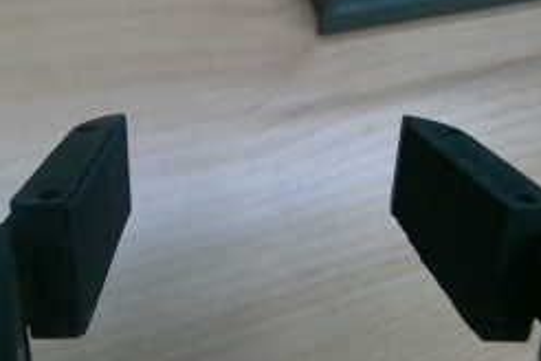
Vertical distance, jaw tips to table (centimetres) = 5.8
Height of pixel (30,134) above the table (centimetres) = 0.0
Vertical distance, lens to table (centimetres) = 15.6
